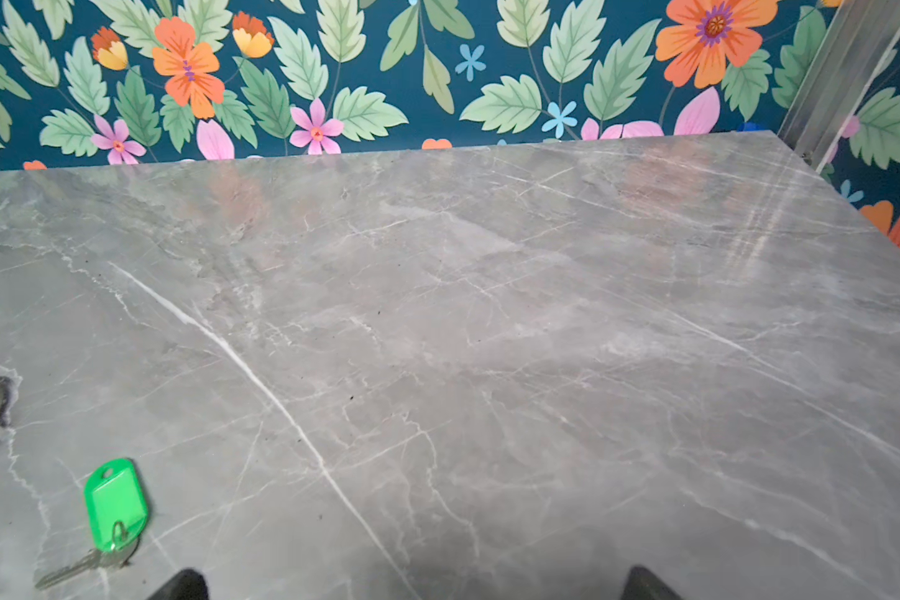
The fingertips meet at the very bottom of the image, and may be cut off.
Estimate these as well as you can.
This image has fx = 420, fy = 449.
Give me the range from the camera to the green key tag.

Roughly 18.6 cm

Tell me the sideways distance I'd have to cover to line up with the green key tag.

12.8 cm left

